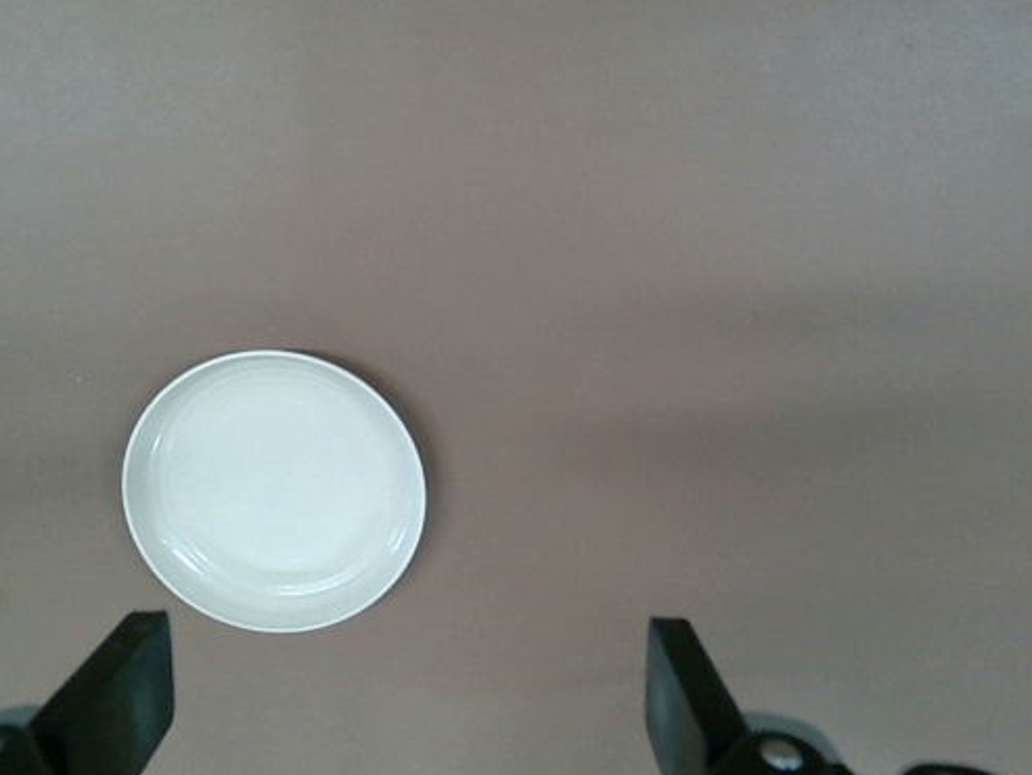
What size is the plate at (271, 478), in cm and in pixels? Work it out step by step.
True size: about 19.8 cm
Opposite edges: (122, 491), (423, 491)
Size in the image = 423 - 122 = 301 px
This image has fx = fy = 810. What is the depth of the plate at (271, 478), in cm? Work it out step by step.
Depth = focal length * true size / size in the image = 810 * 19.8 / 301 = 53.3 cm
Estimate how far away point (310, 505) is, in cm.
55.6
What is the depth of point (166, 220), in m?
0.516
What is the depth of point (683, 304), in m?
0.533
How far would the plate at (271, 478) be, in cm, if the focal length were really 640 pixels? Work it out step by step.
Depth = focal length * true size / size in the image = 640 * 19.8 / 301 = 42.1 cm
